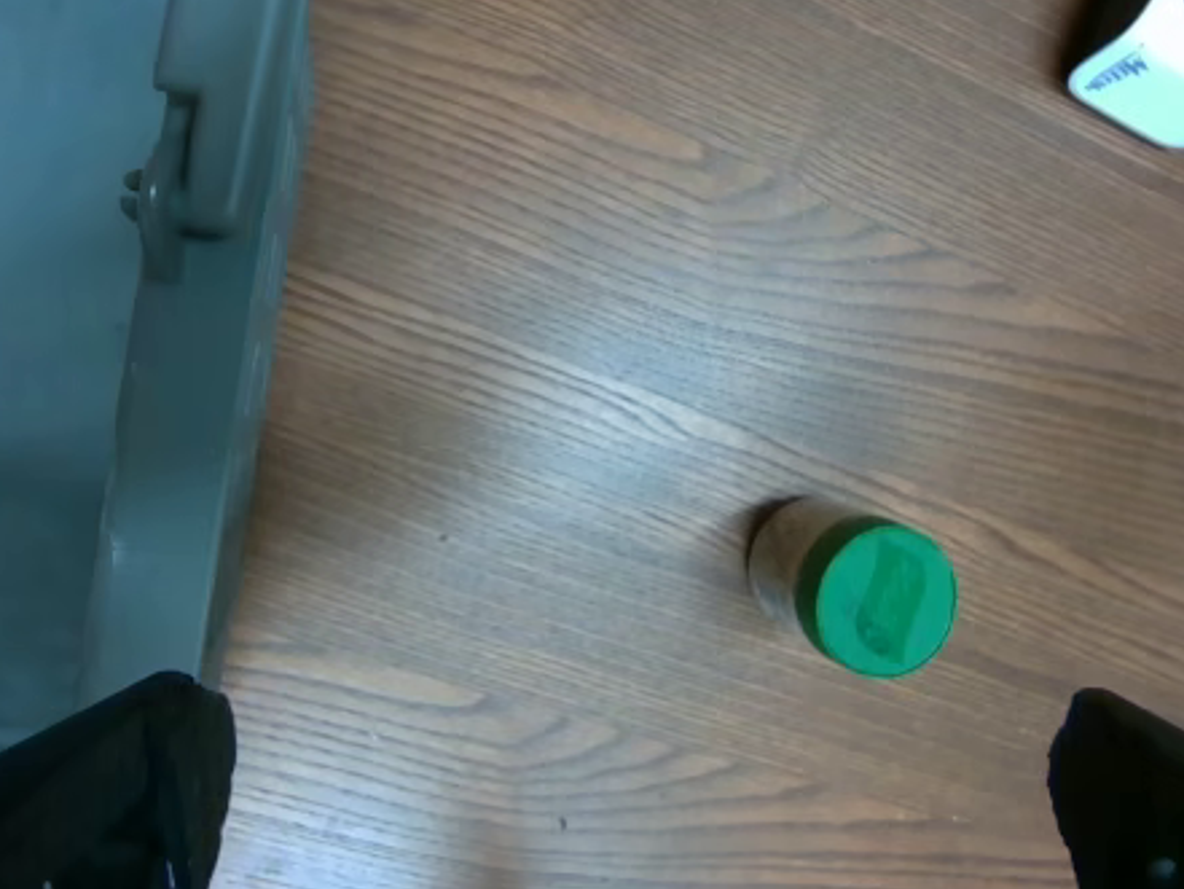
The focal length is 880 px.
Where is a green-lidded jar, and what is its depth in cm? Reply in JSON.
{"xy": [855, 581], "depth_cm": 36.1}
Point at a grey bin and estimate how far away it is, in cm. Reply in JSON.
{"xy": [25, 337], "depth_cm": 35.9}
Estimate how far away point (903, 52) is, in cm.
44.5
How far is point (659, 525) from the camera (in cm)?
43.0
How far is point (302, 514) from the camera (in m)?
0.39
